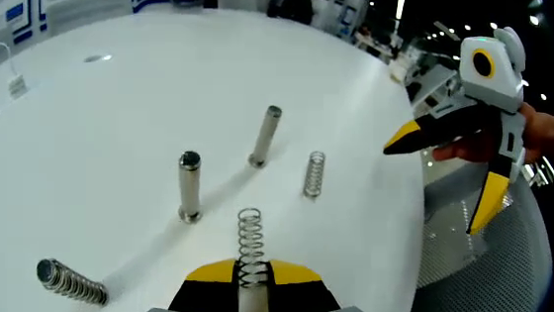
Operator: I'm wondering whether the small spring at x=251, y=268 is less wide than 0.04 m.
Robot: yes
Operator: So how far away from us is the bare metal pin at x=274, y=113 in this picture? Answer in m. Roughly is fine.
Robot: 0.15 m
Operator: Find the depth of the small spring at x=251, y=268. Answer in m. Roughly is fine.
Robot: 0.11 m
